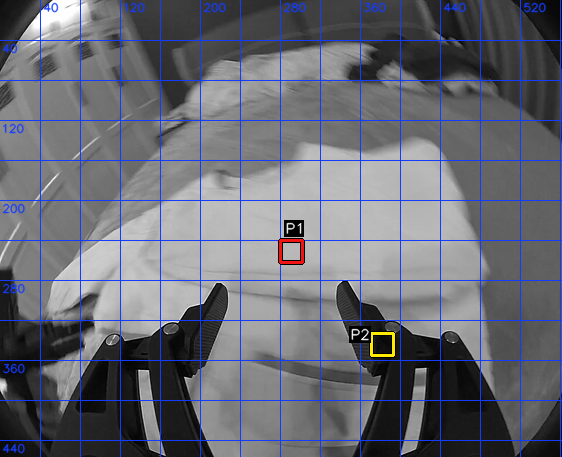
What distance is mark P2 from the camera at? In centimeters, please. 6.7 centimeters
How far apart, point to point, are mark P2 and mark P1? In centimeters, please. 15.4 centimeters
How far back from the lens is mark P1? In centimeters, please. 21.7 centimeters
